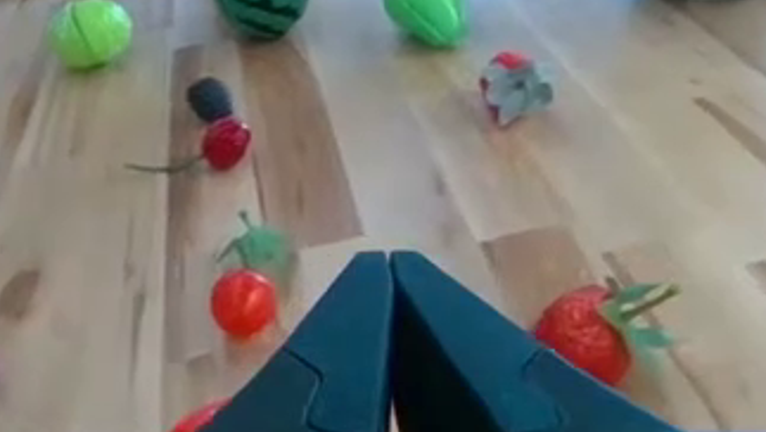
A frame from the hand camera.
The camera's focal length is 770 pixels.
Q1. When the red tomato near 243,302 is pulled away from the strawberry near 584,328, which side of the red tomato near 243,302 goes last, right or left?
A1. Right

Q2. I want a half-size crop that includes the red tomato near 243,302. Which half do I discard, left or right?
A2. Right

